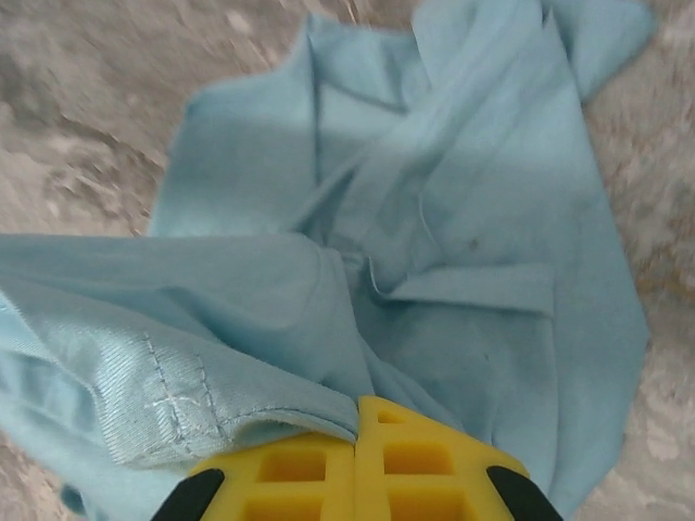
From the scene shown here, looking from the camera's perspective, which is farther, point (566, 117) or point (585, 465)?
point (566, 117)

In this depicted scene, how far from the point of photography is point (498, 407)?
185 mm

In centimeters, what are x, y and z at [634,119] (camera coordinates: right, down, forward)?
(15.3, -7.5, 22.4)

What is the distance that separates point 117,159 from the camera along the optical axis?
0.351 meters

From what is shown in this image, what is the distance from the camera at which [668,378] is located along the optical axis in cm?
19.1

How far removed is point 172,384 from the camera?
0.067 meters

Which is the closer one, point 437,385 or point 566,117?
point 437,385

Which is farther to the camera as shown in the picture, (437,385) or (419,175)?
(419,175)

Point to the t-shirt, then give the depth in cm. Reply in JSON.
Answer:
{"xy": [467, 250], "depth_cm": 20.6}

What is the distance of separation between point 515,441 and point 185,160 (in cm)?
23.7

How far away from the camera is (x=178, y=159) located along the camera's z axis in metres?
0.261

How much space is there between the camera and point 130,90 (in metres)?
0.368

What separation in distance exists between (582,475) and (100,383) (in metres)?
0.206

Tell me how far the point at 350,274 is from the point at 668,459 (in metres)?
0.163

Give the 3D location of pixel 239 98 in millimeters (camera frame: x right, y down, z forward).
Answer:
(-67, -99, 257)

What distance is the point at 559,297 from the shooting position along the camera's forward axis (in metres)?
0.194

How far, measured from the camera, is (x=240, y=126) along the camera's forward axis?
26.0 cm

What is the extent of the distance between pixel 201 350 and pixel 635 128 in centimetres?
24.8
